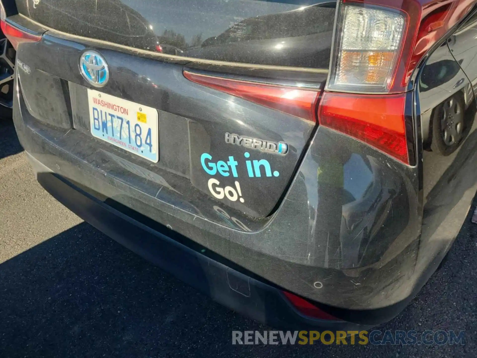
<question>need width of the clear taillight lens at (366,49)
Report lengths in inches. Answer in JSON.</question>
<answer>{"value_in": 6.0}</answer>
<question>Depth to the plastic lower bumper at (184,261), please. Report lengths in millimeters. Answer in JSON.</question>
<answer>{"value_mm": 1964}</answer>
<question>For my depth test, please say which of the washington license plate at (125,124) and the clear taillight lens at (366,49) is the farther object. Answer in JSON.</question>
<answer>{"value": "washington license plate"}</answer>
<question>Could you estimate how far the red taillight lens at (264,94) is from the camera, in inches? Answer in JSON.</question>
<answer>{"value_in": 65.1}</answer>
